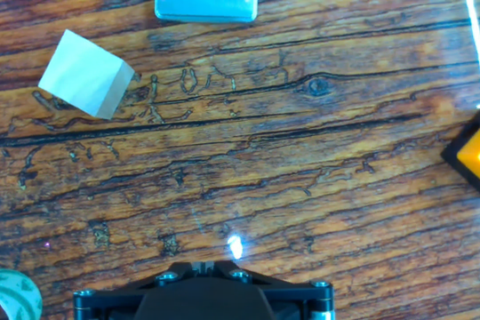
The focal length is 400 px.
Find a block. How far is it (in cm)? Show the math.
Pixel: (87, 76)
Opposite edges: (52, 58), (122, 95)
Size in pixels = √((122 - 52)² + (95 - 58)²) = 79 px
True size ≈ 7.4 cm
Distance = focal length × true size / size in pixels = 400 × 7.4 / 79 = 37.5 cm
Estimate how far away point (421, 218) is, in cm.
44.0
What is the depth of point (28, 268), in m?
0.446
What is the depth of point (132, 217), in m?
0.442
